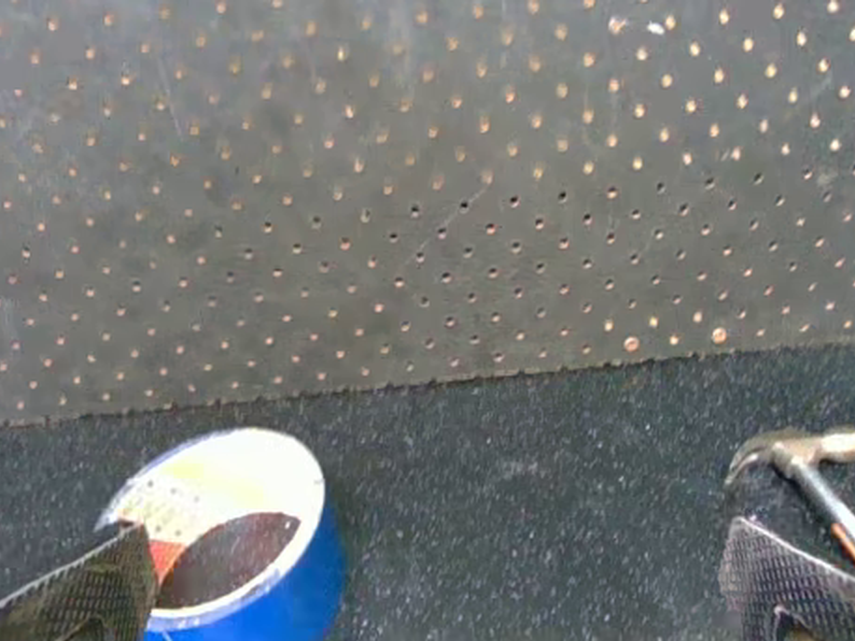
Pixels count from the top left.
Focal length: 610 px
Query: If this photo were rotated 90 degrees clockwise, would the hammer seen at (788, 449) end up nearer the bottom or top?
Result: bottom
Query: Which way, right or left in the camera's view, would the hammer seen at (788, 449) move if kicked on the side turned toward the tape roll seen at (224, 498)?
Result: right
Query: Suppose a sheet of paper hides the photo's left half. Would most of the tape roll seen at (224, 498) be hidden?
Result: yes
